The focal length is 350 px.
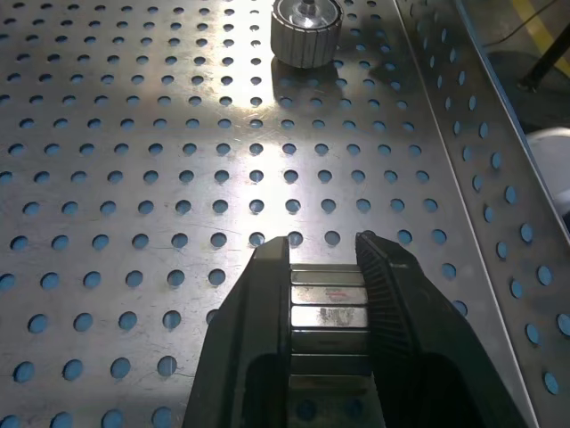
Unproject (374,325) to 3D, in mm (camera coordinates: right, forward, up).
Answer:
(21, 81, -25)

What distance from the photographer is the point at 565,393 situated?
0.337 feet

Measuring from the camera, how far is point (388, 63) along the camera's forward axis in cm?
19.3

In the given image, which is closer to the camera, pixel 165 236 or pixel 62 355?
pixel 62 355

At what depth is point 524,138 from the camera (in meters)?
0.125

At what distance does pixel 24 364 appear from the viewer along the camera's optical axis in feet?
0.359

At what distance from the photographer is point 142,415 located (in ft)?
0.346

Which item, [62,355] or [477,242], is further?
[477,242]

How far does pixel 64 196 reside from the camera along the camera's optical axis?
139mm

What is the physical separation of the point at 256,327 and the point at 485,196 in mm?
116

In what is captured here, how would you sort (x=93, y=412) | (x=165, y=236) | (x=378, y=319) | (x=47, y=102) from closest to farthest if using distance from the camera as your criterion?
(x=378, y=319) < (x=93, y=412) < (x=165, y=236) < (x=47, y=102)

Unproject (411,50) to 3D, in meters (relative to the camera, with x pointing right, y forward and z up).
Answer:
(0.072, 0.198, 0.097)

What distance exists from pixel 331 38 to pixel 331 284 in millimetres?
131

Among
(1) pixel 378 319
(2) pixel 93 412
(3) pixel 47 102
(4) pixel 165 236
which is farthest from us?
(3) pixel 47 102

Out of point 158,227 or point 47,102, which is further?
point 47,102

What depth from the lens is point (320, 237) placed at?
0.454ft

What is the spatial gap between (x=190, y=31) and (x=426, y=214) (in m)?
0.162

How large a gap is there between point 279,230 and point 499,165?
8.8cm

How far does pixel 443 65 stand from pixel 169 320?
168mm

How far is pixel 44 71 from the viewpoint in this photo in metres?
0.172

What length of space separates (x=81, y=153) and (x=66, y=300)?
6.5cm

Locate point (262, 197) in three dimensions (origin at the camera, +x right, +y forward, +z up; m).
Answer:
(-0.010, 0.146, 0.009)

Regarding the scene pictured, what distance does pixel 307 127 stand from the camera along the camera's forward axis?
166 millimetres
